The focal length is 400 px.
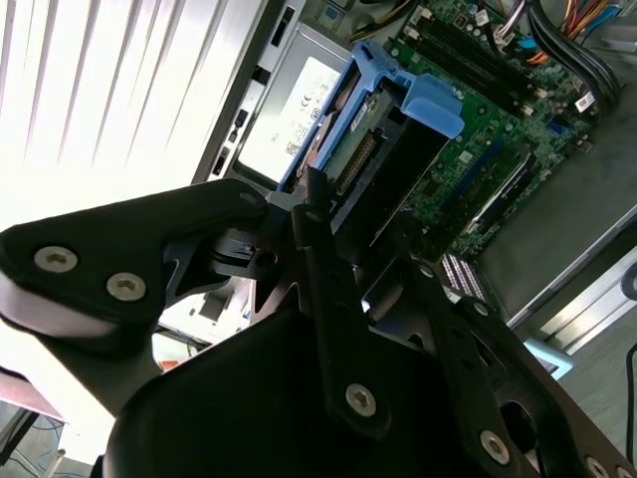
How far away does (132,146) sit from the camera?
1.614 feet

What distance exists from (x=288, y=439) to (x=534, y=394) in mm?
65

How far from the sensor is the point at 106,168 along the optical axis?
20.04 inches

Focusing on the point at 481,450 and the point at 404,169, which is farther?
the point at 404,169

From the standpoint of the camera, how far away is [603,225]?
34.8cm

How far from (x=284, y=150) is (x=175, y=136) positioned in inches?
8.80

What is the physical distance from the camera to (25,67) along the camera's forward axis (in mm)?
449

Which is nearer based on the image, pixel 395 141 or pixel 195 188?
pixel 195 188

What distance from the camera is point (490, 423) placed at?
0.073 m

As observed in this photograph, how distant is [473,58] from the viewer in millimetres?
404

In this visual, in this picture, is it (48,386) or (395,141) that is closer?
(48,386)

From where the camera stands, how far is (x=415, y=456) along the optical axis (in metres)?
0.066

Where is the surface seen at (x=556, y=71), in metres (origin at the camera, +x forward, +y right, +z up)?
(0.408, 0.251, 0.173)

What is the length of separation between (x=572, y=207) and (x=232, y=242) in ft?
1.369

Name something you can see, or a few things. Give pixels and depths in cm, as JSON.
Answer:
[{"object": "blue rails", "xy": [418, 99], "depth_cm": 11.6}]

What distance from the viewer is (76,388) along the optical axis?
0.065 m

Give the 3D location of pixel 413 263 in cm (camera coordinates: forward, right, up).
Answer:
(12.0, 2.9, -0.8)

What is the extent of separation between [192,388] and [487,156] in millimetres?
461
